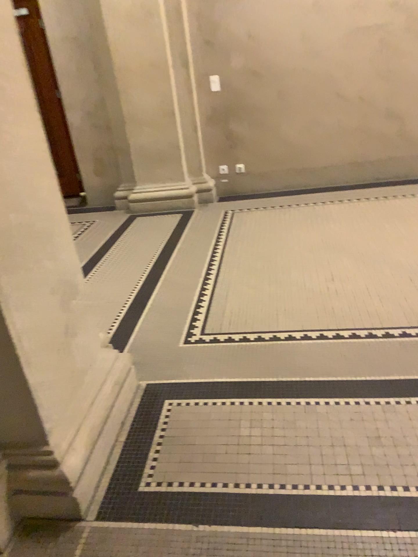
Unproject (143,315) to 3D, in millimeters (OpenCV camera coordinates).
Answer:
(-386, 259, 2770)

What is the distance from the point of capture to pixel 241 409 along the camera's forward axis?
6.34 feet

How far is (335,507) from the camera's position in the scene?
1.47m

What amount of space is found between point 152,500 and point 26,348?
0.67 meters

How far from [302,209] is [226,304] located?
1.86 metres

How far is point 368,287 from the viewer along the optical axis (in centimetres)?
276

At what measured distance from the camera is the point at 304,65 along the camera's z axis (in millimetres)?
4531

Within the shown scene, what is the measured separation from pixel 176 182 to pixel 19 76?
352 centimetres

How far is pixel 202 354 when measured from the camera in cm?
233

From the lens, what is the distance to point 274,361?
7.25ft

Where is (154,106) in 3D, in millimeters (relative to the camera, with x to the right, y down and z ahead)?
(-529, -1642, 4562)

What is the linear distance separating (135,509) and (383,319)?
154 centimetres

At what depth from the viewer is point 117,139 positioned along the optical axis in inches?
193

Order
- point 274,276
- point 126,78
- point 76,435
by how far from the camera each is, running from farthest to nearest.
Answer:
point 126,78
point 274,276
point 76,435

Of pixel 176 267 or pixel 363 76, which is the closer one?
pixel 176 267

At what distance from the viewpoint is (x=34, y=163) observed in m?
1.58

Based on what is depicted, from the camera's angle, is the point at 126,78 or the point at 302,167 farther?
the point at 302,167

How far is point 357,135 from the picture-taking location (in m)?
4.73

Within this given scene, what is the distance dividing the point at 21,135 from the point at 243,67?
3.62m

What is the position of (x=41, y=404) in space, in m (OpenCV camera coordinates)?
(-0.55, 0.44, 1.52)

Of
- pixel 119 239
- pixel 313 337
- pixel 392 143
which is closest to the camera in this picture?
pixel 313 337

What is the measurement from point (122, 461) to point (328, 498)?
765mm
